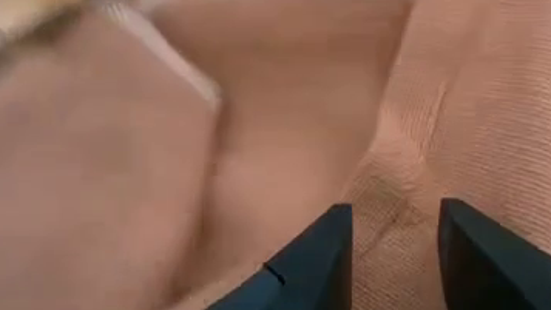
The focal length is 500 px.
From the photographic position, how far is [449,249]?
9.3cm

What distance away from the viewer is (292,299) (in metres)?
0.064

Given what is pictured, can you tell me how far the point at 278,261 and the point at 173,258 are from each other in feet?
0.282

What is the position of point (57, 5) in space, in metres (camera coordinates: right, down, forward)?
(-0.095, -0.067, 0.237)

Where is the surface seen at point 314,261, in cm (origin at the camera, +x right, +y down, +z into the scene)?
(0.6, 1.6, 7.6)

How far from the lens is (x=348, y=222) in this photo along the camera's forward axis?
9.2cm

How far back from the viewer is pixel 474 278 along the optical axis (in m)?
0.079

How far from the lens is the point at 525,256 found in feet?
0.238

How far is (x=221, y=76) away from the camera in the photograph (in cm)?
18.8

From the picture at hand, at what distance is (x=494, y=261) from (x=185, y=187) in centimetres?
11.2

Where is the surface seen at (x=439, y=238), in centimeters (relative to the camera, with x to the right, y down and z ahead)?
(3.5, 1.8, 10.5)

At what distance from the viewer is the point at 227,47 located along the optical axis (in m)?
0.188

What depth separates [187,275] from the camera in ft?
0.511

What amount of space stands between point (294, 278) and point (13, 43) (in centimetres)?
20.5

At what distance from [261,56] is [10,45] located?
4.63 inches

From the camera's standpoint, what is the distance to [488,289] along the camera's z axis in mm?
73
